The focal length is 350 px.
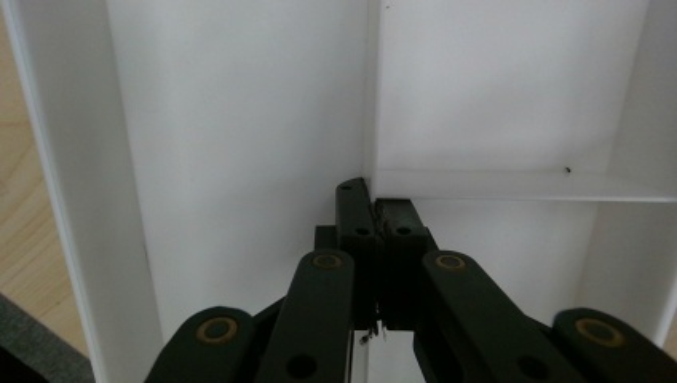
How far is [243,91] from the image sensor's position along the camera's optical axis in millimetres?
104

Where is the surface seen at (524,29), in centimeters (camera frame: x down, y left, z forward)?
(-4.8, -5.6, 10.2)

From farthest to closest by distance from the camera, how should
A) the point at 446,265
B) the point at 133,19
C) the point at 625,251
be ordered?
1. the point at 625,251
2. the point at 133,19
3. the point at 446,265

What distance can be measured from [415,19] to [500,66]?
30 millimetres

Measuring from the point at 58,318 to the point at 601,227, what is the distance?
0.200 meters

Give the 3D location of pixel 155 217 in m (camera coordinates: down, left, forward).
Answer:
(0.009, 0.060, 0.114)

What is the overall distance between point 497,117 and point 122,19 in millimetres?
113

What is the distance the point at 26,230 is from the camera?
0.380ft

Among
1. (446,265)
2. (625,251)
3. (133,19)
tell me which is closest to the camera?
(446,265)

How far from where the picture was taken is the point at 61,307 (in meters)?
0.126

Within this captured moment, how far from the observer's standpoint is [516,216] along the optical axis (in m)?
0.122

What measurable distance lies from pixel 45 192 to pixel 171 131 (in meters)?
0.048

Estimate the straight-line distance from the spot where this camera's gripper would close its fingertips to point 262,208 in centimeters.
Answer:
3.6

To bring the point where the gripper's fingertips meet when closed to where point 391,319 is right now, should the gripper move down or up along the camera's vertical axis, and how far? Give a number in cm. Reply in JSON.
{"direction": "down", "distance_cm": 2.5}

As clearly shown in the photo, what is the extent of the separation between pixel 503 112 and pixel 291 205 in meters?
0.075

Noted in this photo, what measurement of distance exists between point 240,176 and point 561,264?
10.9 centimetres

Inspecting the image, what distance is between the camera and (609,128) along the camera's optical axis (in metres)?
0.112

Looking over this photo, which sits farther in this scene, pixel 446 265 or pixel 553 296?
pixel 553 296

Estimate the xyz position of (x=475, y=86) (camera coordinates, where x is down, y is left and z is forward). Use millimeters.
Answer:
(-32, -43, 106)

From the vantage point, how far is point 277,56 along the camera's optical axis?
0.101 meters

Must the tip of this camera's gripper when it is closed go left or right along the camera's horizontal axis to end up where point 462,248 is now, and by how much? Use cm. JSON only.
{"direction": "right", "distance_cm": 2.8}

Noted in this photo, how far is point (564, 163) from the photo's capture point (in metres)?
0.116

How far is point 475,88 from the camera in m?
0.107

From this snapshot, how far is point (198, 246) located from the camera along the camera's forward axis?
0.393 ft

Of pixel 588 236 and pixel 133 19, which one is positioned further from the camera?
pixel 588 236

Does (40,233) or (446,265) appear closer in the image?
(446,265)

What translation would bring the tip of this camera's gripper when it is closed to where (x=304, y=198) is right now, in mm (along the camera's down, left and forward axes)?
(-4, 22, 4)
